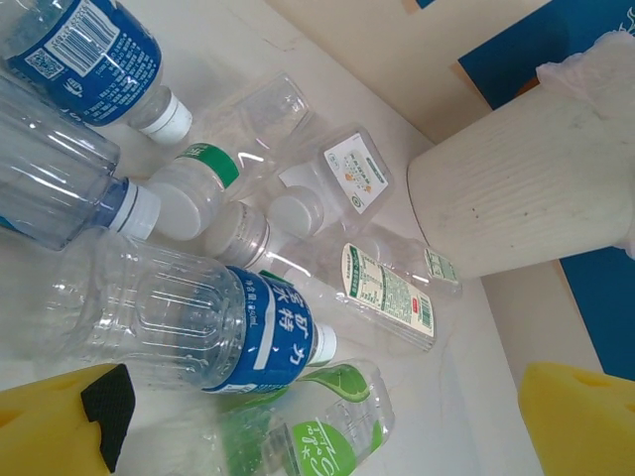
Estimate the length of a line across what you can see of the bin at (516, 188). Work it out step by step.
Physical size: about 21.1 cm
Opposite edges: (504, 105), (542, 261)
Size in pixels = sqrt((542 - 504)^2 + (261 - 105)^2) = 161 px
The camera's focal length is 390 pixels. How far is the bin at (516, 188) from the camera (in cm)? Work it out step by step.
Depth = focal length * physical size / size in pixels = 390 * 21.1 / 161 = 51.1 cm
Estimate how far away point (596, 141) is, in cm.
41.6
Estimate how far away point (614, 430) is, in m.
0.065
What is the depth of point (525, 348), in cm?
71.7
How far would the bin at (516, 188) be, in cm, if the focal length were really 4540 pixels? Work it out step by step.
Depth = focal length * physical size / size in pixels = 4540 * 21.1 / 161 = 595.0 cm
